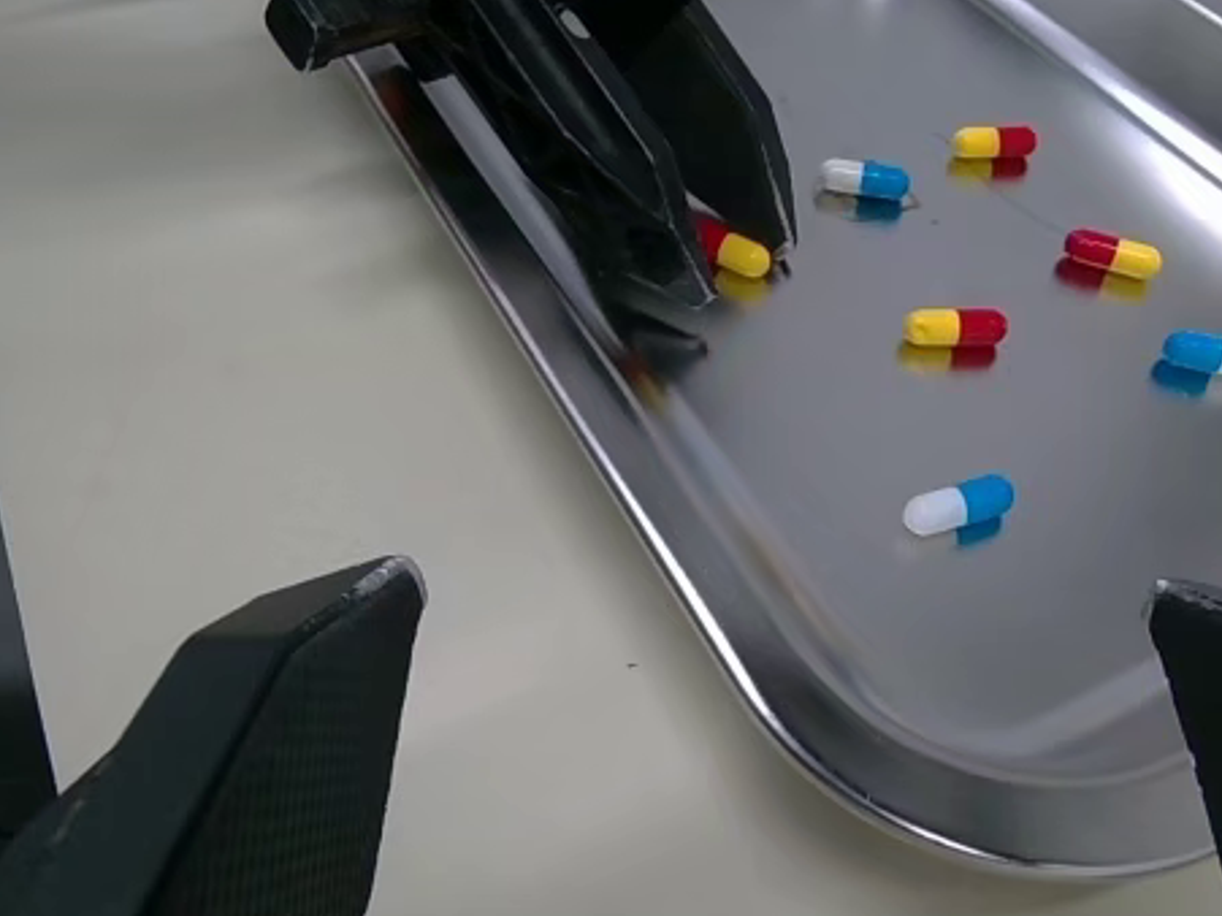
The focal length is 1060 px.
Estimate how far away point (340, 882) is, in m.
0.078
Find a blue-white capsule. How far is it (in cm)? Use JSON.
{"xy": [1204, 353], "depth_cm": 20.9}
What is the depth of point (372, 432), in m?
0.194
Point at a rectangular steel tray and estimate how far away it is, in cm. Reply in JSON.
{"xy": [968, 692], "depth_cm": 16.4}
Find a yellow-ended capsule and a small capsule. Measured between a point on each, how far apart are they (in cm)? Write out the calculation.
Yellow-ended capsule: at (982, 142), depth ≈ 24.8 cm
Small capsule: at (974, 502), depth ≈ 18.1 cm
Offset across the image ≈ 8.9 cm
Depth offset = 24.8 - 18.1 = 6.7 cm
Straight-line distance = sqrt(offset across the image^2 + depth offset^2) = sqrt(8.9^2 + 6.7^2) = 11.1 cm
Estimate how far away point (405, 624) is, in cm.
9.6
